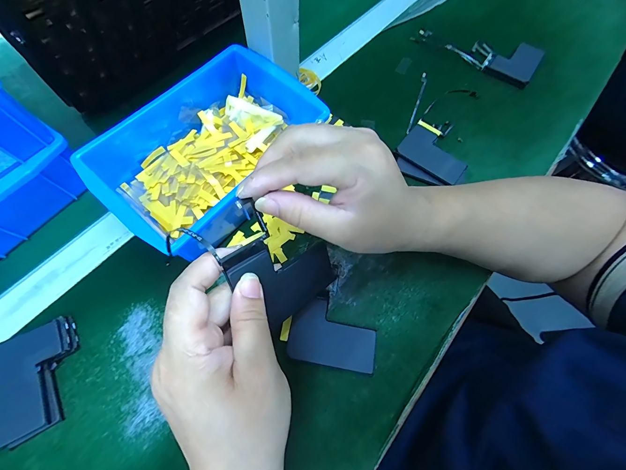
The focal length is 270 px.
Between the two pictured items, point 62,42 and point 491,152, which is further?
point 491,152

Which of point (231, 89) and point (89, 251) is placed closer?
point (89, 251)

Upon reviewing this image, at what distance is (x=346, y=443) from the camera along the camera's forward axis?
0.214 metres

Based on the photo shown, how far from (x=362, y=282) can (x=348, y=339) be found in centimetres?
5.5

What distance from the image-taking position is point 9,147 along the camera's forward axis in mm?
219

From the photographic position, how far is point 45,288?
253 mm

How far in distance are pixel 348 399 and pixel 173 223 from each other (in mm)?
222

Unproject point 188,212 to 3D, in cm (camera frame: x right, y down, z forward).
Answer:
(-11.9, -2.1, 26.1)

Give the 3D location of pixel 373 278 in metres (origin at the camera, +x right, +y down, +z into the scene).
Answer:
(0.059, 0.042, 0.265)

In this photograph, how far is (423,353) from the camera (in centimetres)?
24.2

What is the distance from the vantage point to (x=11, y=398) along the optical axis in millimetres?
212

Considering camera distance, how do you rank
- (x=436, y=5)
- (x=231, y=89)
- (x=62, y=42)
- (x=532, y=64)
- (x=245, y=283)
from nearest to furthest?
(x=245, y=283) → (x=62, y=42) → (x=231, y=89) → (x=532, y=64) → (x=436, y=5)

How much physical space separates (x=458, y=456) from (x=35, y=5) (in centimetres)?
45.4

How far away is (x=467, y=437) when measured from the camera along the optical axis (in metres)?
0.215

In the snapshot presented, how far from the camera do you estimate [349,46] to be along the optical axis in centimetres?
40.0

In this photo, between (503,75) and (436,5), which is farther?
(436,5)

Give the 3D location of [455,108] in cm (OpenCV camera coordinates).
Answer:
(18.4, -16.4, 35.2)

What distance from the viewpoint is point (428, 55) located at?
0.382 meters

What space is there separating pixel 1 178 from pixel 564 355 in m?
0.474

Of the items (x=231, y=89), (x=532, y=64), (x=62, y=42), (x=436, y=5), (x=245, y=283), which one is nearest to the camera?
(x=245, y=283)

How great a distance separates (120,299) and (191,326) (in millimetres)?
176

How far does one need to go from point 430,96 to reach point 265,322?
13.79 inches

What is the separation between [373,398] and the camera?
227mm
